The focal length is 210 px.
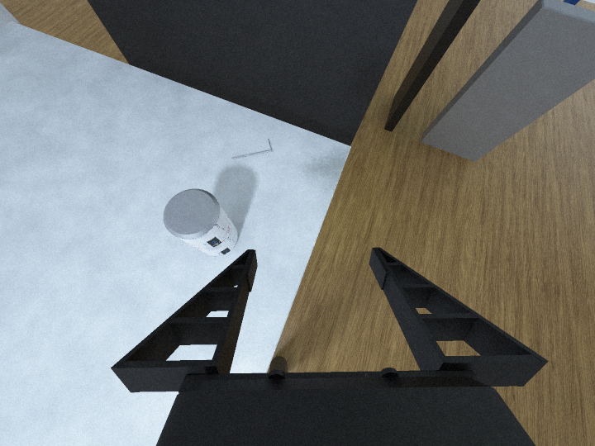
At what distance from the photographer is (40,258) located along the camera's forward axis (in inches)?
13.09

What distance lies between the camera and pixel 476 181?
1544 millimetres

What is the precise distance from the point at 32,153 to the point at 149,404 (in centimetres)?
49.3

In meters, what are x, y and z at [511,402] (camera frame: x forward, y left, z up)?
(1.089, -1.118, -0.941)

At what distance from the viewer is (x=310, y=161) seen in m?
0.43

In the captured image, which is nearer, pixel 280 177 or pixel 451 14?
pixel 280 177

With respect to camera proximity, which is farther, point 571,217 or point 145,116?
point 571,217

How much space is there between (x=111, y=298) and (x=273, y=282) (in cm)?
24.9

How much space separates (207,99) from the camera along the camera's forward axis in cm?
46.6

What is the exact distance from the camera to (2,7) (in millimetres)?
484

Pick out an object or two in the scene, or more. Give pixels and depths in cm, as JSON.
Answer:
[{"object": "hex key", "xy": [256, 153], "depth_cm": 42.4}, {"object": "can", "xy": [200, 222], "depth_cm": 24.6}]

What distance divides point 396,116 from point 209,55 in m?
1.34

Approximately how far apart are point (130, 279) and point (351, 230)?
118.2 cm

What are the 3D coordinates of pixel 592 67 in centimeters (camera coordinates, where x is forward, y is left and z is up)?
(96.0, -136.0, 71.9)

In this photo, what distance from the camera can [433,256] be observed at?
1324 mm

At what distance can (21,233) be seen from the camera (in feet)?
1.13

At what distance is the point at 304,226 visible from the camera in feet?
1.26

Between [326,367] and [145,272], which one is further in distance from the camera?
[326,367]
